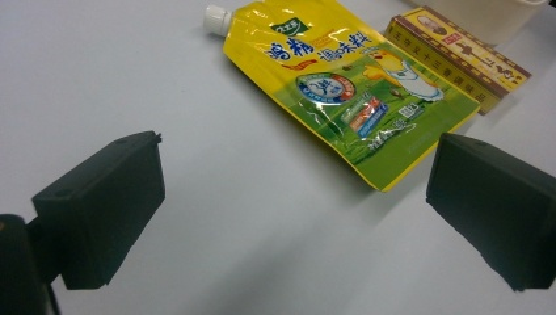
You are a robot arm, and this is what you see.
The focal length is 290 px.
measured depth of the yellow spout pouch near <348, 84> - 20.4 centimetres
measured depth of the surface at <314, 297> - 14.0 centimetres
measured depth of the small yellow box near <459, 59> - 24.5 centimetres
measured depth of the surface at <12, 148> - 15.7 centimetres
